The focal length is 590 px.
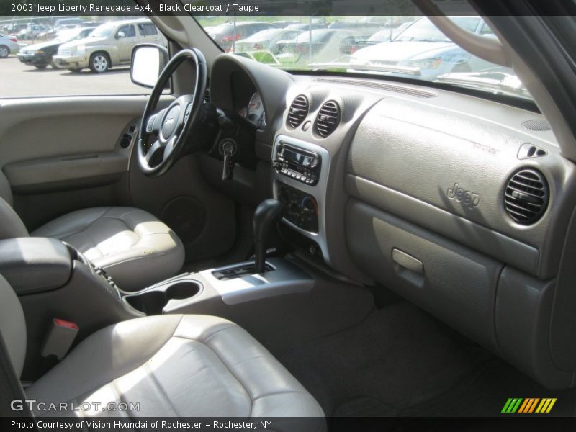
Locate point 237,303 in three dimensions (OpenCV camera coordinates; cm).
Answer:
(-18, 30, 203)

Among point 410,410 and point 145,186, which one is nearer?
point 410,410

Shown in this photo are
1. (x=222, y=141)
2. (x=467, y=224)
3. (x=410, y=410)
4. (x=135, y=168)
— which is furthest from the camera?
(x=135, y=168)

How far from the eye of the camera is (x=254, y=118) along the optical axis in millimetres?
2568

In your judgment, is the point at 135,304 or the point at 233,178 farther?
the point at 233,178

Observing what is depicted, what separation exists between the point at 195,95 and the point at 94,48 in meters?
1.16

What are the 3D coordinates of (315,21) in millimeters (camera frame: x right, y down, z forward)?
(115, -803, 2430)

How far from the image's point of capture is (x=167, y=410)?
1.32 meters

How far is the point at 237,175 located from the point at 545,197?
5.33 ft

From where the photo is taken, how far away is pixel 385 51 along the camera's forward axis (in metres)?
2.25

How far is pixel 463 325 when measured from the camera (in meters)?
1.70

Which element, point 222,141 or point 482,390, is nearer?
point 482,390

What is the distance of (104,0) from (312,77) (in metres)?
0.99

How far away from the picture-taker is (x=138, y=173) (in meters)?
2.94

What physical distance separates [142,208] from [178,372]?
5.43ft

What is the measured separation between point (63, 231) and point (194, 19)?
45.8 inches

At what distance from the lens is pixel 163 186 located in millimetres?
2957

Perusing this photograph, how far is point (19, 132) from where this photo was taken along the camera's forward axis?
276 cm

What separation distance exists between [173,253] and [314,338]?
2.13ft

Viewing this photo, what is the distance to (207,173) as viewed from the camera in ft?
9.69

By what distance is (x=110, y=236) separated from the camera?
246 cm

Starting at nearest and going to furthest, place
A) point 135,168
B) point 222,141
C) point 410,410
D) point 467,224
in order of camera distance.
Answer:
point 467,224 → point 410,410 → point 222,141 → point 135,168

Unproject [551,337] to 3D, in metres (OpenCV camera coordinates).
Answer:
(0.64, 0.29, 1.42)
